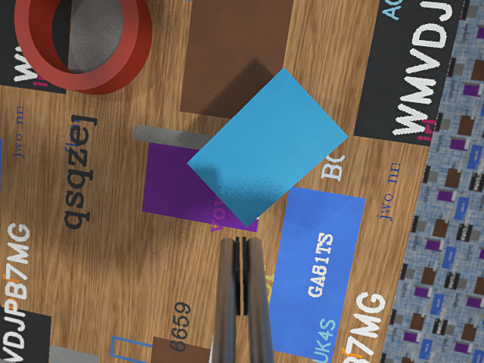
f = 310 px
The axial distance from the jaws to the block is 81 millimeters.
Lining my fingers up with the block takes a sideways move of 17 millimeters right.
In the gripper's forward direction, the gap from the tips to the roll of tape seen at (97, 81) measures 149 millimeters.
